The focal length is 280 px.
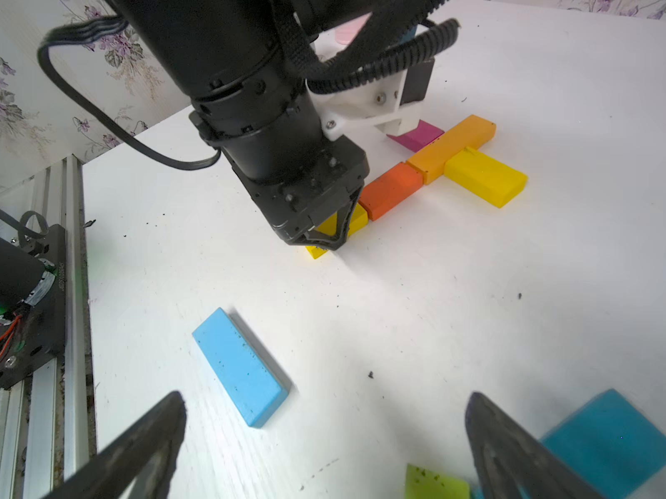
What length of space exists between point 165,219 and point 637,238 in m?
0.43

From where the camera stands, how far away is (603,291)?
193mm

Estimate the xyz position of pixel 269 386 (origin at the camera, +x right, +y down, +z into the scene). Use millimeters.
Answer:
(-43, 84, 183)

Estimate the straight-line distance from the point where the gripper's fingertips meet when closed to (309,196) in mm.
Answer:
100

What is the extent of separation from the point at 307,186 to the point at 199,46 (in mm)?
78

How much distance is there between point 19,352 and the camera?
24.1 cm

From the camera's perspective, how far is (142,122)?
0.52 m

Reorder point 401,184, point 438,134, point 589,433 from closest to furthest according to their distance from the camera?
1. point 589,433
2. point 401,184
3. point 438,134

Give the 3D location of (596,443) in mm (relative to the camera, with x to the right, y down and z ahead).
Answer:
(127, 88, 144)

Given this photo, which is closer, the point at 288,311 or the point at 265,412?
the point at 265,412

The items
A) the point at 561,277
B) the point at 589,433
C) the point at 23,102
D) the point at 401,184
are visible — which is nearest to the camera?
the point at 589,433

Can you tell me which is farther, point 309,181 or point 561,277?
point 561,277

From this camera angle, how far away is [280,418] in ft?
0.61

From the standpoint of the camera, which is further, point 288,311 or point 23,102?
point 23,102

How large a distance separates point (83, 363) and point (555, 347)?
14.32 inches

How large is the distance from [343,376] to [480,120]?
266 mm

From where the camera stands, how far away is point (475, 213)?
246 millimetres

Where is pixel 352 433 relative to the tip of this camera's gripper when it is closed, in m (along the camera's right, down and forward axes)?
(0.016, 0.055, 0.077)

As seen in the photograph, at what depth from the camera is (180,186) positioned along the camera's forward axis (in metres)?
0.35

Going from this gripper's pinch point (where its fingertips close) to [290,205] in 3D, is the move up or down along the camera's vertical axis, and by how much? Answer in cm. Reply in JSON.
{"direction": "up", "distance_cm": 7.3}

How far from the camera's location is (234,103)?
12.3 cm

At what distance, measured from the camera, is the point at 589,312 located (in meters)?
0.19

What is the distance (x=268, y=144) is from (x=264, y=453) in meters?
0.17

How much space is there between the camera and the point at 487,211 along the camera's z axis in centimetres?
24.5

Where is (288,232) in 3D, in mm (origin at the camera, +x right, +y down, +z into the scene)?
(-25, -9, 158)

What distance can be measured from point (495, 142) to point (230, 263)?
0.937 feet

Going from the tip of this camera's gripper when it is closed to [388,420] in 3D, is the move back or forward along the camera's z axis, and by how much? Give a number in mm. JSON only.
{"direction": "forward", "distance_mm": 78}
